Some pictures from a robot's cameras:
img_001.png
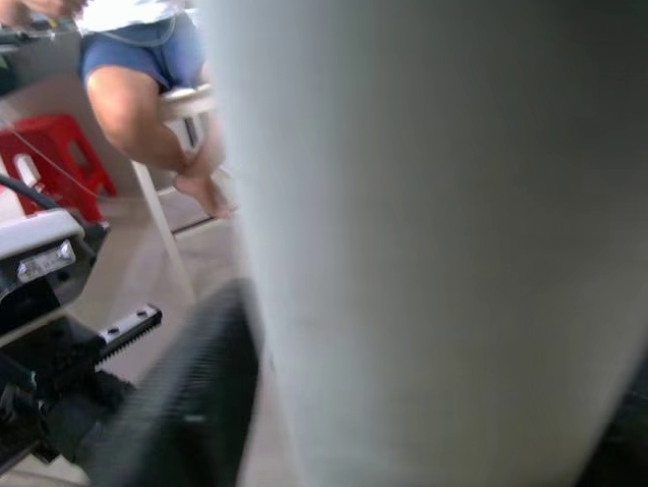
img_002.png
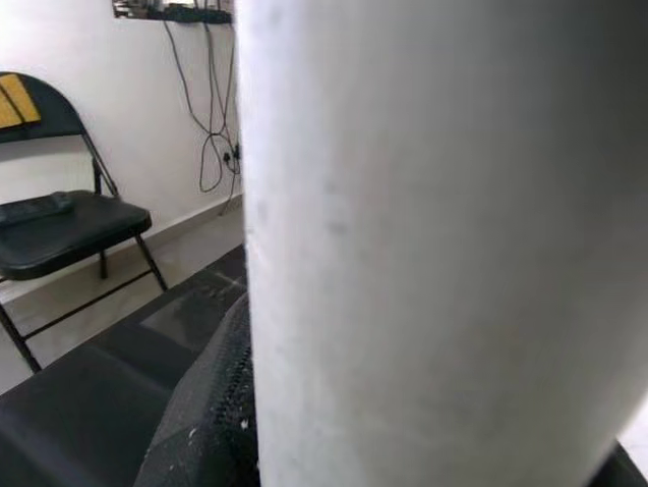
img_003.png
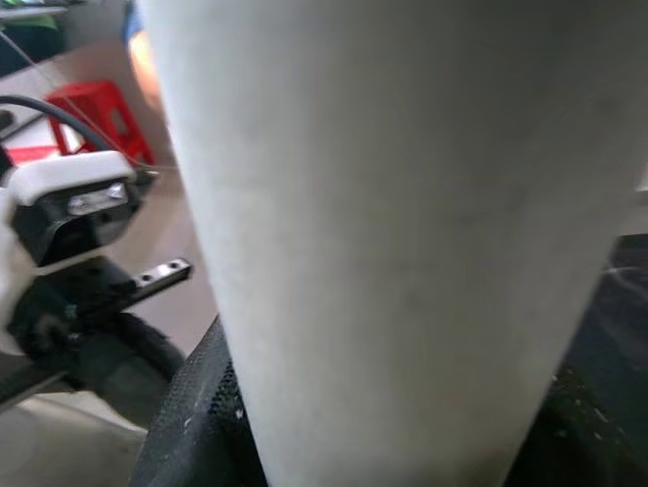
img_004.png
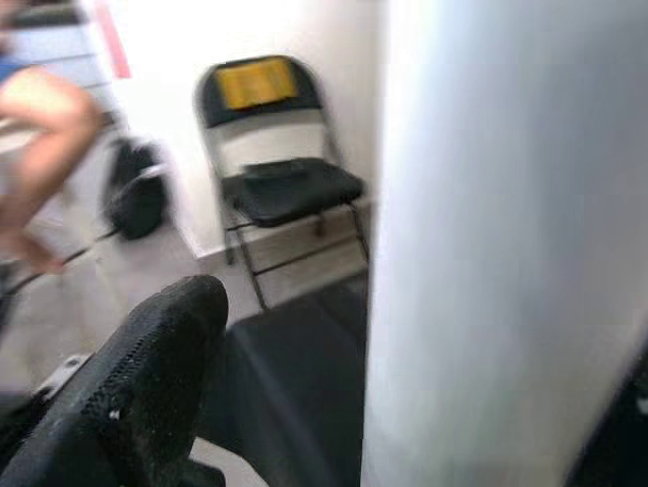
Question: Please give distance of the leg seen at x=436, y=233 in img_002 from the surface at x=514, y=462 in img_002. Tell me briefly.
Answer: Just about 1.7in.

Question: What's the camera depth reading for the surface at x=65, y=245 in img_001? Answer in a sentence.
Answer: The depth is 8.3in.

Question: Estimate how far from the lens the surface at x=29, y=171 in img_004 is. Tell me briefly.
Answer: Approximately 35.1in.

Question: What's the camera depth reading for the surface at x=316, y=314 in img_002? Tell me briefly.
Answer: Maybe 2.3in.

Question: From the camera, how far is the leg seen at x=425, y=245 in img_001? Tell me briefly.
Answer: Maybe 2.1in.

